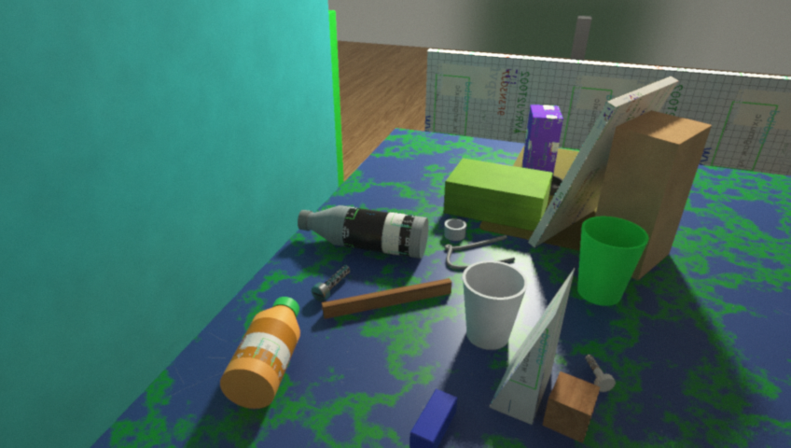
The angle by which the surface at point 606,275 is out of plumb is 7°.
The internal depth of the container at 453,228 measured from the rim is 1.5 cm.
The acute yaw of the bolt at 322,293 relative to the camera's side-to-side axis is 60°.
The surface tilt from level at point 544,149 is 90°.
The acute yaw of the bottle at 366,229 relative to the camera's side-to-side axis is 15°.
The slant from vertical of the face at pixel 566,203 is 17°.
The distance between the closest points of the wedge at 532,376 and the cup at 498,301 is 1.8 cm.
